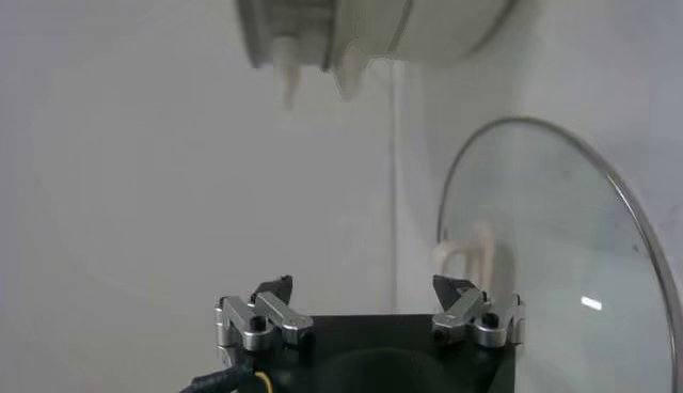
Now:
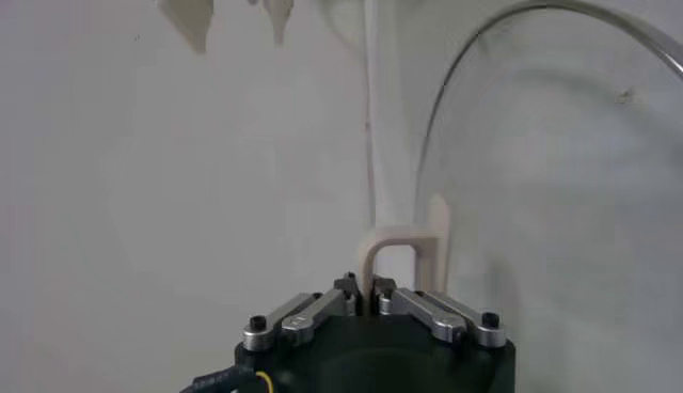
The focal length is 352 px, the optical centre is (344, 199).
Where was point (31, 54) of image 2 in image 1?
[122, 84]
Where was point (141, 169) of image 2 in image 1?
[203, 178]
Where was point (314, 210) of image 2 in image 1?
[343, 216]
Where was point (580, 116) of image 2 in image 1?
[547, 179]
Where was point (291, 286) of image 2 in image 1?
[322, 279]
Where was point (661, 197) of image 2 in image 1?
[584, 233]
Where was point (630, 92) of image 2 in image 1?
[572, 172]
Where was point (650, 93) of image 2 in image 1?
[581, 175]
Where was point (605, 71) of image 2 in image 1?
[560, 156]
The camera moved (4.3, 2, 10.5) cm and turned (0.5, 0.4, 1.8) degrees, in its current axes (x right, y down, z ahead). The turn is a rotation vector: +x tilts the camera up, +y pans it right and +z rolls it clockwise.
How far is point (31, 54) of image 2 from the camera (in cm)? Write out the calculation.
In image 1: (122, 84)
Lens distortion: small
Without the rotation = (122, 84) rotated by (-0.5, -0.4, -1.8) degrees = (116, 94)
Shift in x = 116 − 31 = 85 px
Pixels from centre = 116 − 344 = -228 px
Depth = (focal length × move right − pixels from centre × move ahead) ÷ shift = (352 × 4.3 − (-228) × 10.5) ÷ 85 = (1513.6 − (-2394)) ÷ 85 = 3907.6 ÷ 85 = 46.0 cm
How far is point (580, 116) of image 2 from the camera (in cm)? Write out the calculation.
In image 1: (547, 179)
Lens distortion: small
Without the rotation = (547, 179) rotated by (-0.5, -0.4, -1.8) degrees = (543, 176)
Shift in y = 176 − 116 = 60 px
Pixels from centre = 176 − 199 = -23 px
Depth = (focal length × move down − pixels from centre × move ahead) ÷ shift = (352 × 2 − (-23) × 10.5) ÷ 60 = (704 − (-241.5)) ÷ 60 = 945.5 ÷ 60 = 15.8 cm
